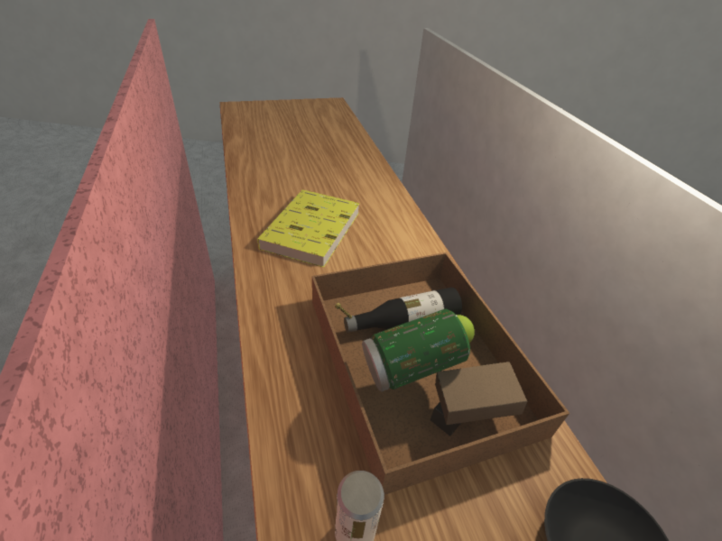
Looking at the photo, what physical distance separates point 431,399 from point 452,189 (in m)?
1.127

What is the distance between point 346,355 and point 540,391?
1.100ft

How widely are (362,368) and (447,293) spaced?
0.225m

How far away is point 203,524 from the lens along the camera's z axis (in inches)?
42.78

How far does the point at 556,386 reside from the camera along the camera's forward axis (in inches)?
48.25

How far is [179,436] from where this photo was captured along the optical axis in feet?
3.134

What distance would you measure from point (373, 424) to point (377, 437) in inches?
0.93

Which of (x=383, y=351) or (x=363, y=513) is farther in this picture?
(x=383, y=351)

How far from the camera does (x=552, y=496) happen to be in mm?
578

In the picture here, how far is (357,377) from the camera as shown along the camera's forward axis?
740mm

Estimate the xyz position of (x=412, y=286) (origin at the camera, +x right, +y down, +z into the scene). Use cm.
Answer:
(11.5, 3.5, 92.8)

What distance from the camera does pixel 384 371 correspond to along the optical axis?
2.017 feet

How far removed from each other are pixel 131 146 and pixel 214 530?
1.083 meters

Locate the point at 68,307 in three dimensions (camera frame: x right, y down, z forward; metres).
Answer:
(-0.346, 0.043, 0.494)

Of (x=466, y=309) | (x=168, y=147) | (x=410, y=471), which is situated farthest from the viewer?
(x=168, y=147)

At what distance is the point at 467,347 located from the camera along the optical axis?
636 millimetres

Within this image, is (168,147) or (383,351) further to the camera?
(168,147)

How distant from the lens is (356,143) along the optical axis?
1467mm

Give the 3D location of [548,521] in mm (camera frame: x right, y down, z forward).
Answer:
(251, 337, 561)

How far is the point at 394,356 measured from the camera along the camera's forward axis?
61.6 cm

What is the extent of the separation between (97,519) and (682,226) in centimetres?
105.1

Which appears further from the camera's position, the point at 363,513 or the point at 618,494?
the point at 618,494

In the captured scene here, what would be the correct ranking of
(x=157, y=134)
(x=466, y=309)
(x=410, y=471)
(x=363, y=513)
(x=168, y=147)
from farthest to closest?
(x=168, y=147) > (x=157, y=134) > (x=466, y=309) > (x=410, y=471) > (x=363, y=513)
